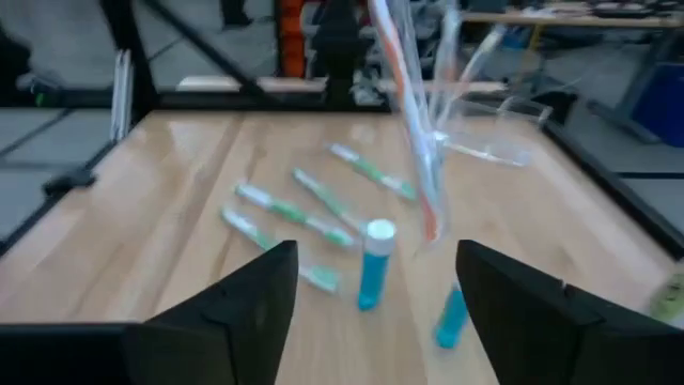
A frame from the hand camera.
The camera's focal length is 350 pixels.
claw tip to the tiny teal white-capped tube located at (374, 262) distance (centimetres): 17.6
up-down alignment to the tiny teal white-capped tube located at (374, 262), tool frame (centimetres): down 9.5
